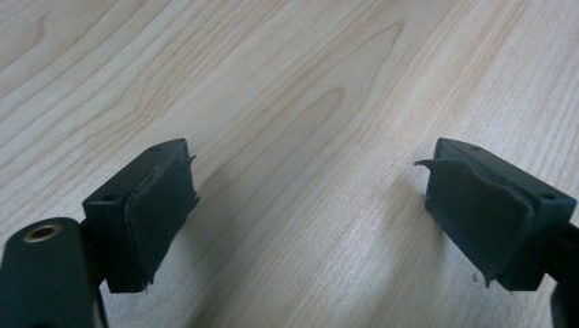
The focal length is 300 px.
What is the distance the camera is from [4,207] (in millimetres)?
108

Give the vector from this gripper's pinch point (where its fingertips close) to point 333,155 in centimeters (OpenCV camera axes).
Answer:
(1.2, 0.1, 0.6)

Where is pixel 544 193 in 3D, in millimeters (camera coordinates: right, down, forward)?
(53, 6, 62)

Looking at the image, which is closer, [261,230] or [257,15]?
[261,230]

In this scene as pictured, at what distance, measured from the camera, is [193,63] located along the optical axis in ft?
0.427

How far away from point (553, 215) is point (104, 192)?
96 millimetres

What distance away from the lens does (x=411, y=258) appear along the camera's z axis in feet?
0.327

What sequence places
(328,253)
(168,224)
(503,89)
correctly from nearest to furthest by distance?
(168,224) → (328,253) → (503,89)

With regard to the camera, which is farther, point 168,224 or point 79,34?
point 79,34

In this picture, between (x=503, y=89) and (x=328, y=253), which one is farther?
(x=503, y=89)

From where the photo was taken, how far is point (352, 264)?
9.9 centimetres

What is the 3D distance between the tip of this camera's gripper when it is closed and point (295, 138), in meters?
0.010

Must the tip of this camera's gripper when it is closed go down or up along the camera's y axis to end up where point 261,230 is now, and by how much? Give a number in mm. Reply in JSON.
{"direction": "down", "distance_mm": 28}

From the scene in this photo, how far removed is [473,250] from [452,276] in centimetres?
2.7

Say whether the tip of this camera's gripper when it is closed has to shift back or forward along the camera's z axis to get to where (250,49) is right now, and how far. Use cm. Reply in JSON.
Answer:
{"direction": "forward", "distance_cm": 2.5}

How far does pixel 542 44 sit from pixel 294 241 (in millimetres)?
144

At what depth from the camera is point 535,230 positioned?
61mm

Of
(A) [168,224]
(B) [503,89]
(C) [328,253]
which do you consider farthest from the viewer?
(B) [503,89]

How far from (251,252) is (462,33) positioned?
0.441 ft

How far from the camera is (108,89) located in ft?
0.413

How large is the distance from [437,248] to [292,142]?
0.063 m

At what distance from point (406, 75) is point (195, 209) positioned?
10.2cm

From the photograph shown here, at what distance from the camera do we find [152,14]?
14.1 cm

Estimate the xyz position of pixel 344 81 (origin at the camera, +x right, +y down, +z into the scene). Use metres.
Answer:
(0.023, -0.035, 0.126)

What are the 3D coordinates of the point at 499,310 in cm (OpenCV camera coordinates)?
(6.7, 4.7, 9.4)

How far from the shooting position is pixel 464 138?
4.57 inches

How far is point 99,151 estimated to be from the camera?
0.115 m
